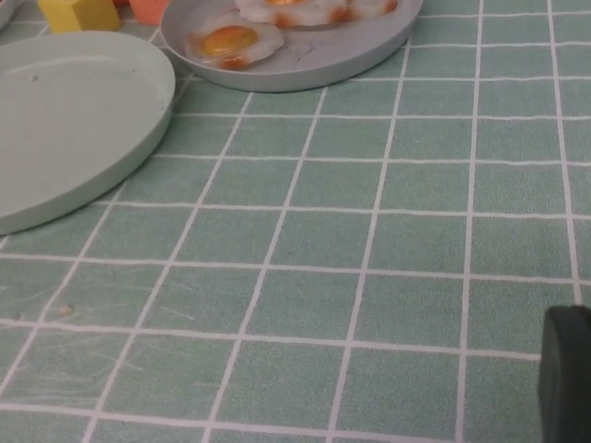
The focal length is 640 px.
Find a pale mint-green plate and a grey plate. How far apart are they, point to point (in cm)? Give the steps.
Pale mint-green plate: pixel (44, 115), depth ~ 41.5 cm
Grey plate: pixel (324, 55), depth ~ 43.3 cm
Difference in the image plane ~ 18.3 cm
Depth difference = 43.3 - 41.5 = 1.8 cm
Total distance = sqrt(difference in the image plane**2 + depth difference**2) = sqrt(18.3**2 + 1.8**2) = 18.4 cm
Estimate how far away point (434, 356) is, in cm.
26.4
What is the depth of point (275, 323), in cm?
28.4
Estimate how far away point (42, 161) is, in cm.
37.9
